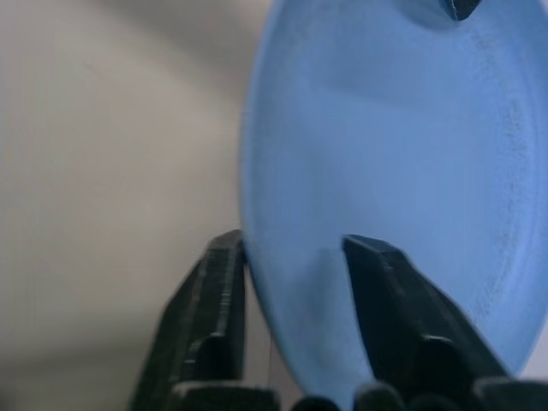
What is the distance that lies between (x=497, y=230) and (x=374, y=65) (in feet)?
0.361

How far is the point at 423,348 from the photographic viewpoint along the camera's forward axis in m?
0.064

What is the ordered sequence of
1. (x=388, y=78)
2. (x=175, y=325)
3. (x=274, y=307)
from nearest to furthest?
(x=175, y=325) < (x=274, y=307) < (x=388, y=78)

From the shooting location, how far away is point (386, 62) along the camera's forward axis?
0.125 meters

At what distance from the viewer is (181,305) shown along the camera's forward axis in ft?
0.218

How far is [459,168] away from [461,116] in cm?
2.8

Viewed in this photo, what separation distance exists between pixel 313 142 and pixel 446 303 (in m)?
0.062

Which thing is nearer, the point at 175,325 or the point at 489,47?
the point at 175,325

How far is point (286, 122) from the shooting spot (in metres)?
0.105

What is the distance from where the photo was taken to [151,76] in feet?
0.594

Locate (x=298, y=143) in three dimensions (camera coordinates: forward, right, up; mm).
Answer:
(106, 9, 19)

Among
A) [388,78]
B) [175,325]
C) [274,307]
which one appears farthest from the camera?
[388,78]

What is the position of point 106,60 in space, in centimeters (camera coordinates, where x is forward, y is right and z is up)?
(16.4, -7.9, 7.0)

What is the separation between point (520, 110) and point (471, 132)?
0.137 ft

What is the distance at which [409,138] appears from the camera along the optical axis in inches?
5.24

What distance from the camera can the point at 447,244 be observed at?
0.156m

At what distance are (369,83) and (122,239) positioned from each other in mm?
128

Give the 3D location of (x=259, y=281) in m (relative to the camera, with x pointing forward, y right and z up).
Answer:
(0.089, -0.003, -0.020)

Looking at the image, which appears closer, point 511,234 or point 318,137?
point 318,137

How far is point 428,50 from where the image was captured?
14.5cm

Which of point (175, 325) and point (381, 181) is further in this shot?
point (381, 181)

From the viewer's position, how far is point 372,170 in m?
0.122
